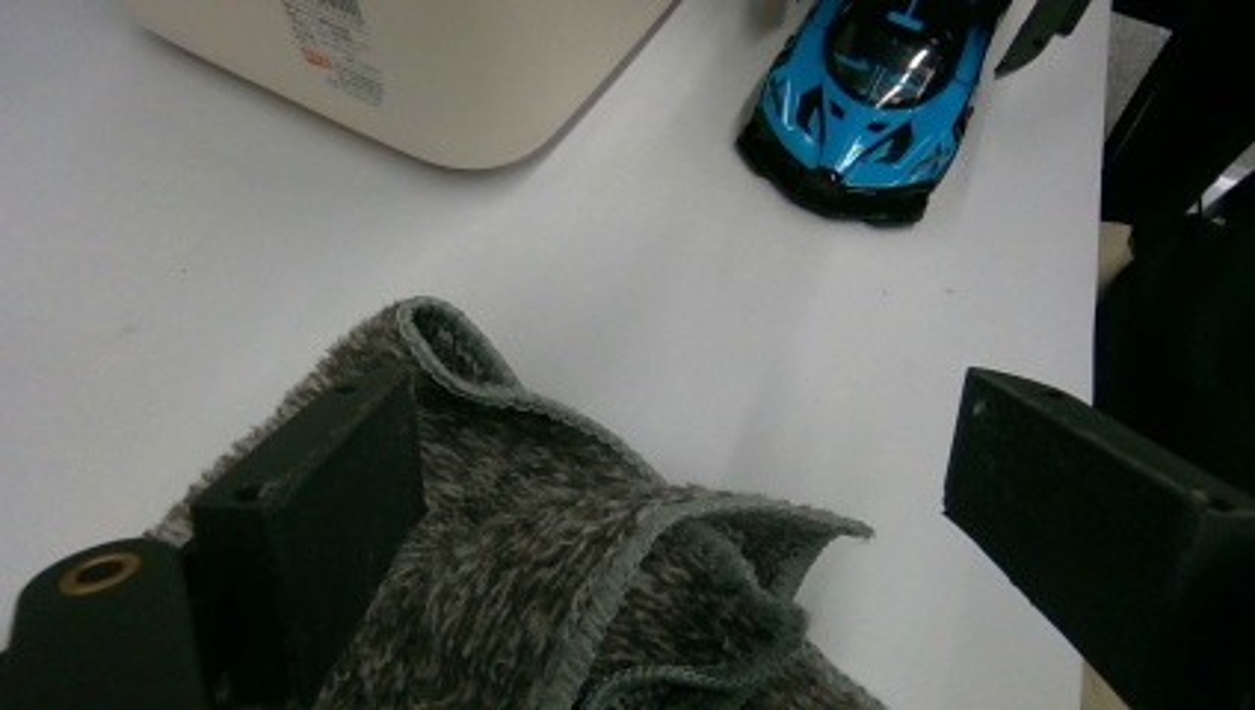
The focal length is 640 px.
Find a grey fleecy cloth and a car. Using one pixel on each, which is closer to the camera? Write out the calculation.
Grey fleecy cloth: at (590, 584), depth ≈ 10.4 cm
Car: at (850, 137), depth ≈ 20.4 cm
Depths: 10.4 < 20.4
Closer to the camera: grey fleecy cloth
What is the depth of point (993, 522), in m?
0.089
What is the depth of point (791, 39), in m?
0.223
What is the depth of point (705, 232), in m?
0.205
